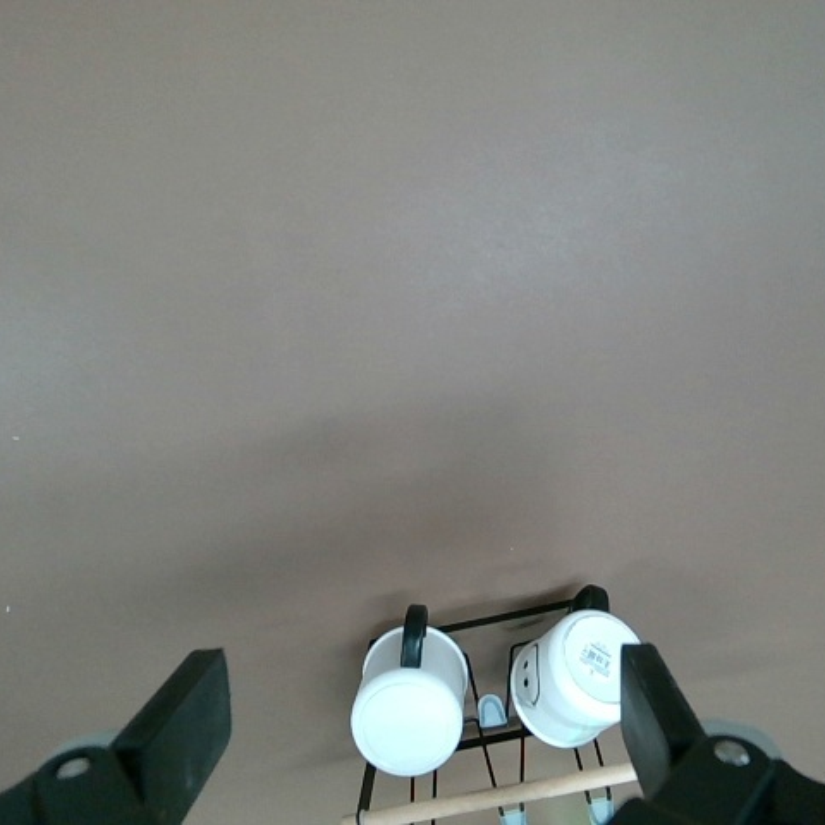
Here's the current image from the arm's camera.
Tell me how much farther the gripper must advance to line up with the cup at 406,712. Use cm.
Roughly 32.6 cm

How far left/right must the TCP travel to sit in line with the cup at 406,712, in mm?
Left by 35 mm

